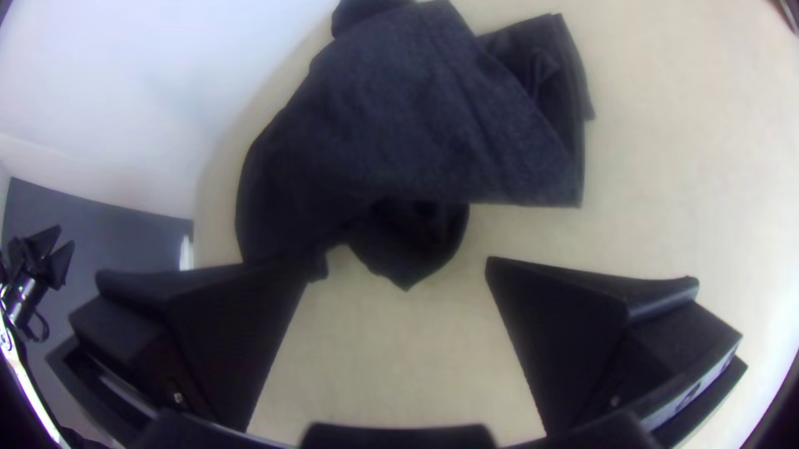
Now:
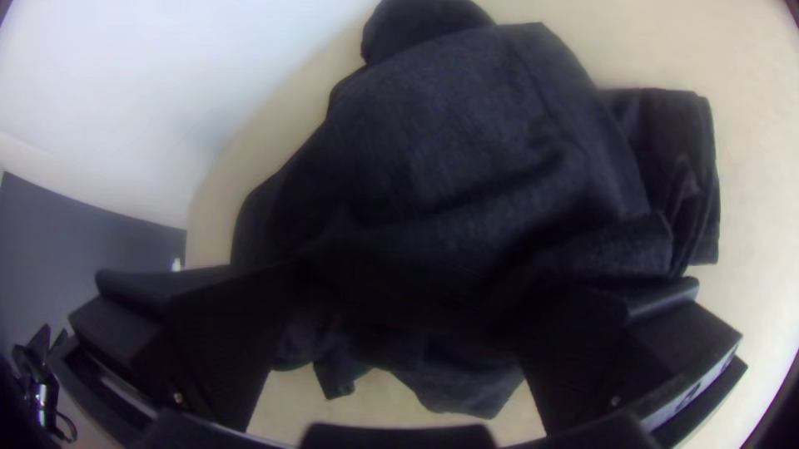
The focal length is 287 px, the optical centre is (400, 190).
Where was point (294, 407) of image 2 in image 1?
hidden
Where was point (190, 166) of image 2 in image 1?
[193, 153]
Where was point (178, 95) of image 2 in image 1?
[183, 85]
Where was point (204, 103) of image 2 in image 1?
[206, 91]
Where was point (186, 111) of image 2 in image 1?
[190, 100]
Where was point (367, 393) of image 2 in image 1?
[334, 280]
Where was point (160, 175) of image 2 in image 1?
[165, 163]
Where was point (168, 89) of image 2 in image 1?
[174, 80]
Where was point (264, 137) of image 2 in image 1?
[261, 110]
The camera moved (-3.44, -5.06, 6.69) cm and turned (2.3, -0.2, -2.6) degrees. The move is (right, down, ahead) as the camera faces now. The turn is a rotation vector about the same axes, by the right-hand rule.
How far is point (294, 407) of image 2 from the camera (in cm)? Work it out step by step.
In image 1: hidden, so can't triangulate
Estimated depth ~ 18.8 cm
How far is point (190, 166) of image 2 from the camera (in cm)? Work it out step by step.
In image 1: (193, 153)
Lens distortion: too large to triangulate
Estimated depth ~ 69.0 cm
